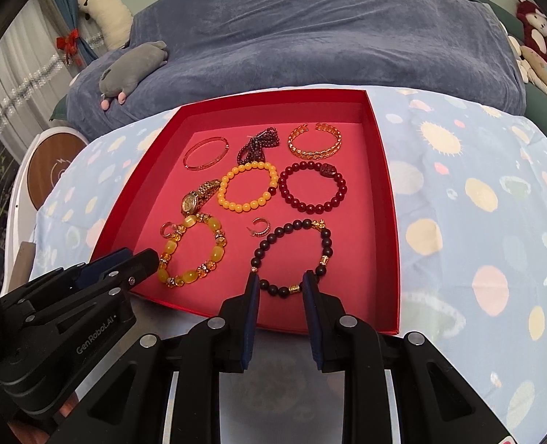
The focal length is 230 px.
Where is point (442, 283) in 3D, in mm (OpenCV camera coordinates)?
(129, 47, 134)

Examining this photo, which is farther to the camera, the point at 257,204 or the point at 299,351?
the point at 257,204

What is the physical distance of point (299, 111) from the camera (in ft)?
0.83

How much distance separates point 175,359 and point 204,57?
1.10m

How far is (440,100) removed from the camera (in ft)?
0.87

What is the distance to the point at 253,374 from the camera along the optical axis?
13.0 centimetres

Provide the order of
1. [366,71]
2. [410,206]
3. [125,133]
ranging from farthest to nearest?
[366,71] > [125,133] > [410,206]

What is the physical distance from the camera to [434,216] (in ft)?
0.54

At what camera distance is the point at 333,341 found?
71mm

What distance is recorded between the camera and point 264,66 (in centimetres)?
64.0

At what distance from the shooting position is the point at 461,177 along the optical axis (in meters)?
0.18

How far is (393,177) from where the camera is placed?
19.7cm

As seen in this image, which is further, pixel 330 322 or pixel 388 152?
pixel 388 152

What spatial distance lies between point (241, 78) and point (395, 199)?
722 mm

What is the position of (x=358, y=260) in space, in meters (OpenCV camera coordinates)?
(0.063, 0.029, 0.160)

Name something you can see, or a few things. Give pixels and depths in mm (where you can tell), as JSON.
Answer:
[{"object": "amber bracelet", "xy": [192, 251]}, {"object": "grey plush toy", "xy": [133, 69], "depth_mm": 754}, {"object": "black bead bracelet", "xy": [293, 257]}, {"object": "blue bedcover", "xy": [334, 41], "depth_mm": 606}]

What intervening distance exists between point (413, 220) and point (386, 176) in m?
0.06

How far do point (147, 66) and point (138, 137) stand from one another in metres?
0.85
